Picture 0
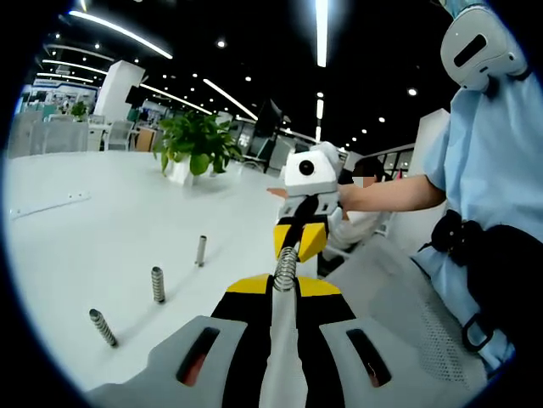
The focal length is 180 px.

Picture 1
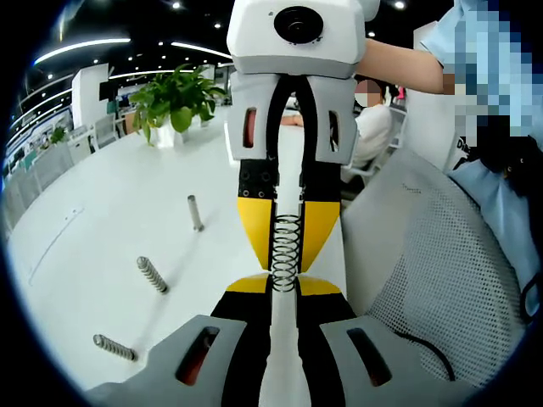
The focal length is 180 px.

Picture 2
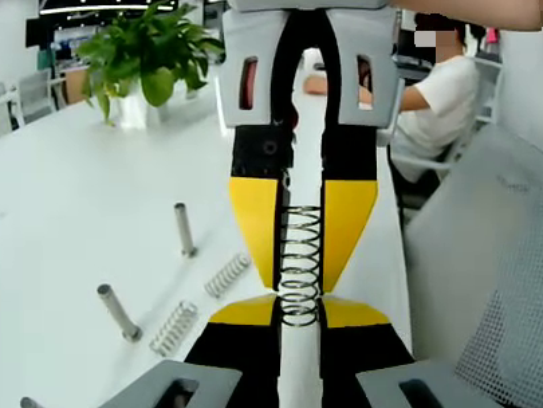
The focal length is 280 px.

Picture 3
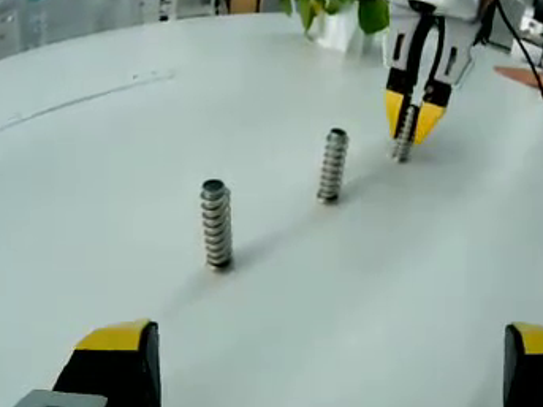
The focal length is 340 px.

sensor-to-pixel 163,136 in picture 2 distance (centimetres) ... 57.7
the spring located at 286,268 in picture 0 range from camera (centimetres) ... 12.8
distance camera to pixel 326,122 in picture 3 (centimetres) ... 37.0
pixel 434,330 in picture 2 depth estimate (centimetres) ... 20.2
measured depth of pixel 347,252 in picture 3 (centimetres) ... 21.4
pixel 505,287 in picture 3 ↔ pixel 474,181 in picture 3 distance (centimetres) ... 14.1
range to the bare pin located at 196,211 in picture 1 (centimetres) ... 23.3
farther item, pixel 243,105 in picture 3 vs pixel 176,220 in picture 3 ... pixel 243,105 in picture 3
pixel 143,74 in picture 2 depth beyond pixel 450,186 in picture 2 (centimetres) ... 26.5
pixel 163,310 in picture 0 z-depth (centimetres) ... 15.9
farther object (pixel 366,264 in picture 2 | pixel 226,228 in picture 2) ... pixel 226,228 in picture 2
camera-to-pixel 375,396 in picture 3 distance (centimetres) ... 13.6
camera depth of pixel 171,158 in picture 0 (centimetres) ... 60.1
